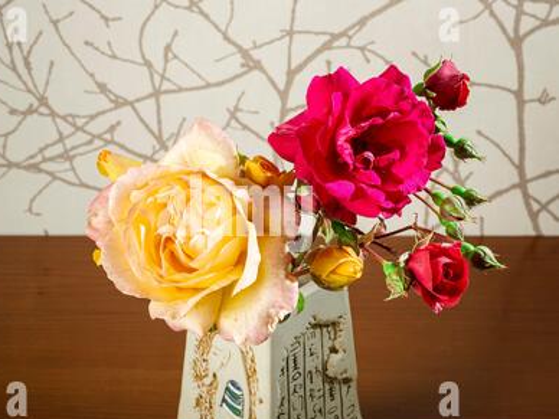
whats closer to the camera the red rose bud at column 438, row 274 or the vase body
the red rose bud

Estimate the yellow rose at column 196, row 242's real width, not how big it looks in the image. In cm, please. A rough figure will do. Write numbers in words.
eleven centimetres

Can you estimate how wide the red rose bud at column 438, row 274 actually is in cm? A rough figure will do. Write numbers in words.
three centimetres

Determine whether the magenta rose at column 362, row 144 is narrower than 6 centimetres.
no

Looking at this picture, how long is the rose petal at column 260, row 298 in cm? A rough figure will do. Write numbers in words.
six centimetres

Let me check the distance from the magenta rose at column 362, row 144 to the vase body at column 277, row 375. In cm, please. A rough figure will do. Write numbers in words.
nineteen centimetres

